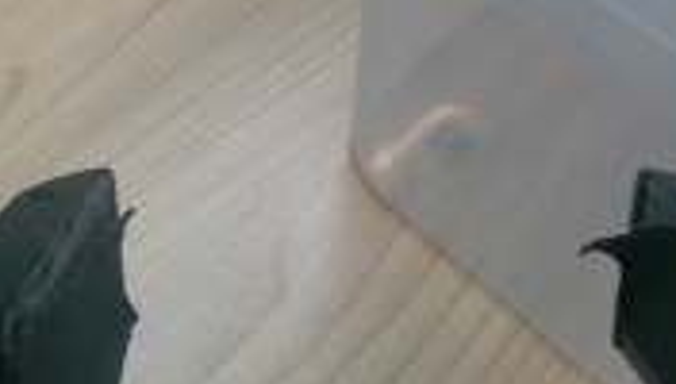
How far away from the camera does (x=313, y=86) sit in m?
0.246

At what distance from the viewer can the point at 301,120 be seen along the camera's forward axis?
23.9 centimetres

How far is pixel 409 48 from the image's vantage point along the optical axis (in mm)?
182

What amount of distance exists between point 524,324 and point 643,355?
0.111 meters

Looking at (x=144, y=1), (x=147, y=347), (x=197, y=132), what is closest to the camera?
(x=147, y=347)

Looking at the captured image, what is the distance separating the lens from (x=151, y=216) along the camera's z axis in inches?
8.64

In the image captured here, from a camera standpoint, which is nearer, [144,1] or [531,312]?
[531,312]

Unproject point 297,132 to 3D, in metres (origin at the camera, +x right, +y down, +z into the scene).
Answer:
(-0.012, -0.017, 0.237)

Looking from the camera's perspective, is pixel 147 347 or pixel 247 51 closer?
pixel 147 347

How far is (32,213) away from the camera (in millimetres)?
91

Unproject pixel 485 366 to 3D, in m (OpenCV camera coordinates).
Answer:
(0.036, 0.043, 0.201)

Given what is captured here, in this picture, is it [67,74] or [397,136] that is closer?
[397,136]

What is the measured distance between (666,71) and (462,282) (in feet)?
0.320

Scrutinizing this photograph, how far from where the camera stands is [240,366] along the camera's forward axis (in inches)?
7.79

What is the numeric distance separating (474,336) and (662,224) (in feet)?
0.377

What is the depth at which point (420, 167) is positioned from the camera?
0.672 ft

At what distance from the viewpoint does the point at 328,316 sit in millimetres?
206

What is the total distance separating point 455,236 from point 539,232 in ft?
0.098

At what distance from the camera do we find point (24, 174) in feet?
0.738

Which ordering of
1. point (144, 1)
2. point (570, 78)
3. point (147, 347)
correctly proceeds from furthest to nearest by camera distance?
point (144, 1), point (147, 347), point (570, 78)

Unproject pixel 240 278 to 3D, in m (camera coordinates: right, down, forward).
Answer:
(-0.025, 0.022, 0.211)

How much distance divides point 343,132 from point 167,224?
56 millimetres

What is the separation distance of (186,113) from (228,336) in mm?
70
